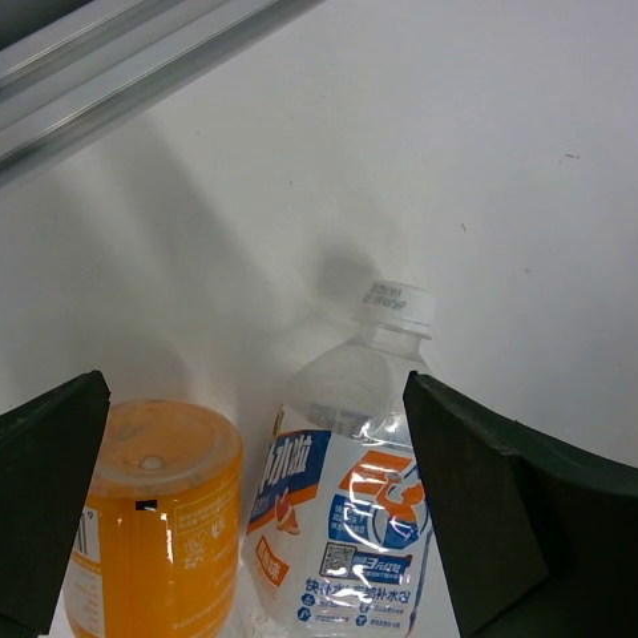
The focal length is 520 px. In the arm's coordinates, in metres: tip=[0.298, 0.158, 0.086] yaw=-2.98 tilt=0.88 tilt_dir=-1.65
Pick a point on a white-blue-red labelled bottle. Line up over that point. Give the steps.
White-blue-red labelled bottle: at (359, 505)
Spot straight below the gripper: (209, 357)
Error right in the picture ≈ 0.043 m
Error up in the picture ≈ -0.048 m
Picture right, in the arm's axes = (cos(yaw), sin(yaw)) = (cos(-2.98), sin(-2.98)) = (-0.987, -0.161)
Picture up, in the arm's axes = (-sin(yaw), cos(yaw)) = (0.161, -0.987)
Move = error right × picture right + error up × picture up = 0.043 × (-0.987, -0.161) + (-0.048) × (0.161, -0.987) = (-0.050, 0.040) m
New position = tip + move = (0.298, 0.158) + (-0.050, 0.040) = (0.248, 0.198) m
Length of the move = √((-0.050)² + 0.040²) = 0.064 m
Lined up before the move (within 0.02 m)? 0.064 ≥ 0.02, so no
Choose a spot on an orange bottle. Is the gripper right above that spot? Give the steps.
Orange bottle: at (156, 519)
Spot straight below the gripper: (209, 357)
Error right in the picture ≈ -0.027 m
Error up in the picture ≈ -0.041 m
Picture right, in the arm's axes = (cos(yaw), sin(yaw)) = (cos(-2.98), sin(-2.98)) = (-0.987, -0.161)
Picture up, in the arm's axes = (-sin(yaw), cos(yaw)) = (0.161, -0.987)
Move = error right × picture right + error up × picture up = -0.027 × (-0.987, -0.161) + (-0.041) × (0.161, -0.987) = (0.020, 0.045) m
New position = tip + move = (0.298, 0.158) + (0.020, 0.045) = (0.318, 0.203) m
Length of the move = √(0.020² + 0.045²) = 0.049 m
Lined up (within 0.02 m)? 0.049 ≥ 0.02, so no
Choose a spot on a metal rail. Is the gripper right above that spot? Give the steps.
Metal rail: at (73, 93)
Spot straight below the gripper: (209, 357)
Error right in the picture ≈ -0.055 m
Error up in the picture ≈ 0.115 m
Picture right, in the arm's axes = (cos(yaw), sin(yaw)) = (cos(-2.98), sin(-2.98)) = (-0.987, -0.161)
Picture up, in the arm's axes = (-sin(yaw), cos(yaw)) = (0.161, -0.987)
Move = error right × picture right + error up × picture up = -0.055 × (-0.987, -0.161) + 0.115 × (0.161, -0.987) = (0.073, -0.105) m
New position = tip + move = (0.298, 0.158) + (0.073, -0.105) = (0.371, 0.053) m
Length of the move = √(0.073² + (-0.105)²) = 0.128 m
Lined up (within 0.02 m)? 0.128 ≥ 0.02, so no
